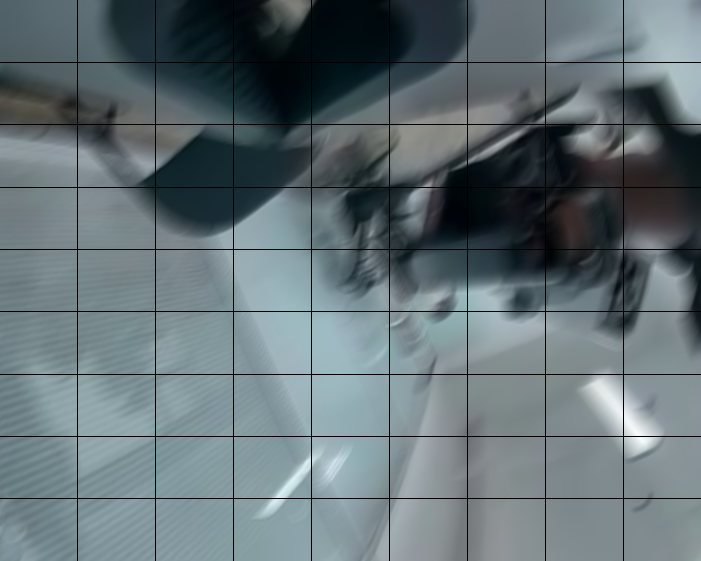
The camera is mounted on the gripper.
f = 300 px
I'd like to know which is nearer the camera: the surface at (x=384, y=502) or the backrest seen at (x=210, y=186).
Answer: The backrest seen at (x=210, y=186)
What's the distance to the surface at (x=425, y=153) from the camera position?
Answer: 3.40 metres
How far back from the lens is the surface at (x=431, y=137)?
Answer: 3.06 metres
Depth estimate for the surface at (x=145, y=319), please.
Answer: 0.91 metres
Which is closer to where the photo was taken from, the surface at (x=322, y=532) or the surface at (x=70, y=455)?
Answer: The surface at (x=70, y=455)
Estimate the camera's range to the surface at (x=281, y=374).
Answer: 1.46 metres
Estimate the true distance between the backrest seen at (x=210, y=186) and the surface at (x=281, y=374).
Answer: 1.14 metres
